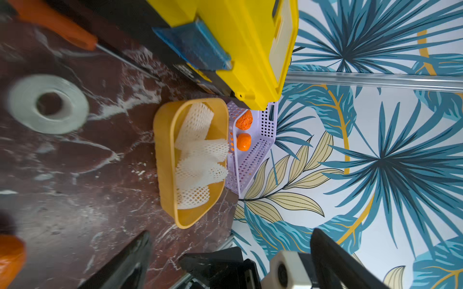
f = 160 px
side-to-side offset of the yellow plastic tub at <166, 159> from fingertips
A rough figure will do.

left 11 centimetres

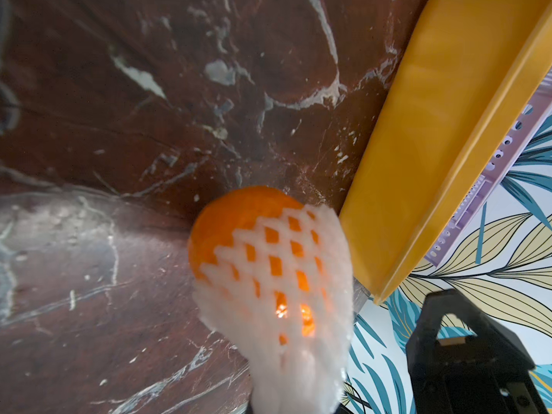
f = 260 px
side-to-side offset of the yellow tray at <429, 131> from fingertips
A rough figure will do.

right 9 centimetres

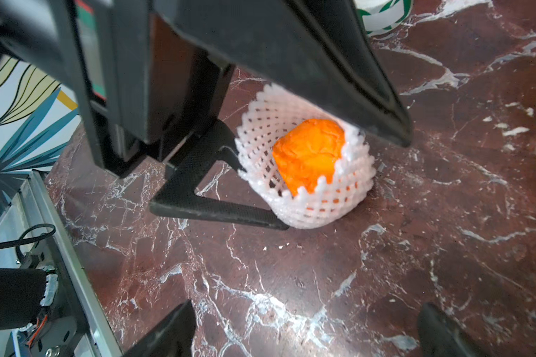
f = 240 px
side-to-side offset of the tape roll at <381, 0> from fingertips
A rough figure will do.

right 6 centimetres

